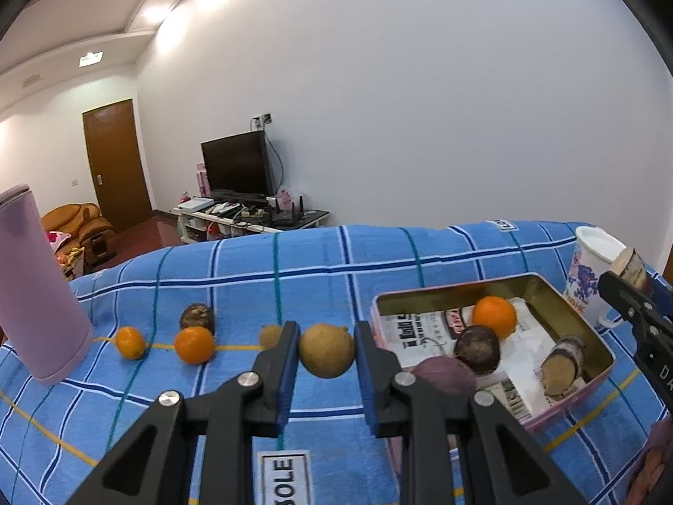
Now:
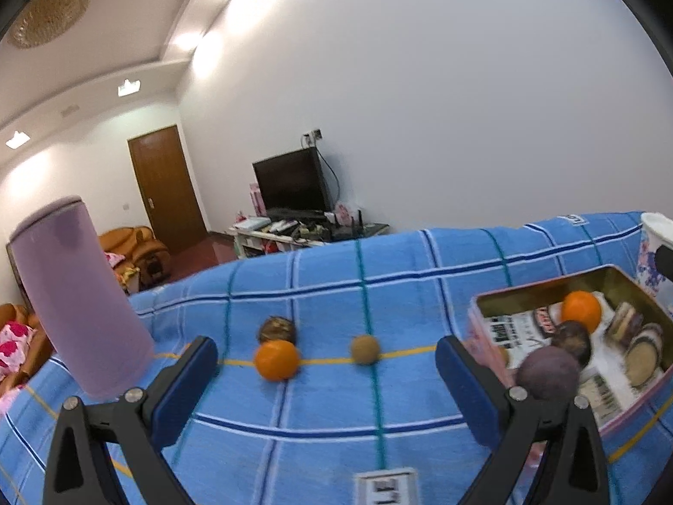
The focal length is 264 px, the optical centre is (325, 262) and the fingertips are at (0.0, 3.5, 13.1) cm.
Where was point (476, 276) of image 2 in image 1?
[387, 274]
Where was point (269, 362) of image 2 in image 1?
[187, 347]
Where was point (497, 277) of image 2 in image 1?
[410, 276]
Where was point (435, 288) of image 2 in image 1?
[345, 283]
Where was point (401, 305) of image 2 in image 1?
[312, 297]
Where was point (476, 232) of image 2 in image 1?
[394, 230]
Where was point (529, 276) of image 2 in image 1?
[445, 278]
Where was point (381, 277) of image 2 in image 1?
[294, 270]
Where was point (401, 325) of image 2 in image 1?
[311, 317]
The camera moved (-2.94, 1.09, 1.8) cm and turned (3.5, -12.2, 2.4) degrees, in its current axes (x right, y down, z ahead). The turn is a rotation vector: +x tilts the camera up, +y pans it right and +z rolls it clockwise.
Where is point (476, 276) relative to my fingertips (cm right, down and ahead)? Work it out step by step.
In image 1: (387, 274)
Lens distortion: too large to triangulate
Depth ≈ 24.0 cm
Right of the camera ≈ 15.6 cm
Down from the camera ≈ 1.4 cm
From the fingertips = (right, down, depth) − fingertips = (15.6, 1.4, 24.0) − (0.0, 3.5, 13.1) = (15.6, -2.1, 10.9) cm
If I closed now, would that point be between the fingertips? no
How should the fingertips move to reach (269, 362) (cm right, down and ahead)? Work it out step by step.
In image 1: (187, 347)
Lens distortion: too large to triangulate
Depth ≈ 21.3 cm
Right of the camera ≈ -4.8 cm
Down from the camera ≈ 8.6 cm
From the fingertips = (right, down, depth) − fingertips = (-4.8, 8.6, 21.3) − (0.0, 3.5, 13.1) = (-4.8, 5.1, 8.2) cm
If I closed now, would that point be between the fingertips? no
